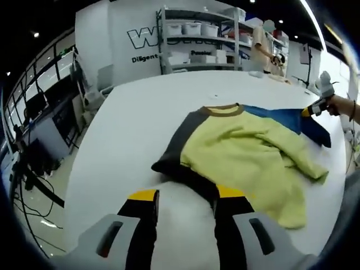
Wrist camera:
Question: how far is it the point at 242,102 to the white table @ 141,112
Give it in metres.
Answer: About 0.351 m

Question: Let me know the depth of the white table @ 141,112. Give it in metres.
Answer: About 0.358 m

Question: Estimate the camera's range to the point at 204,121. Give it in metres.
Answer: About 0.280 m

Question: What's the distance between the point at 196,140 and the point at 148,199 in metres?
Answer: About 0.156 m

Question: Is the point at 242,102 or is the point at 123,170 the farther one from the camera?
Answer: The point at 242,102

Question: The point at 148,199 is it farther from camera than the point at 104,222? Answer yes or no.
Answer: Yes

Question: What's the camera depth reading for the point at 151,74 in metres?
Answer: About 2.168 m

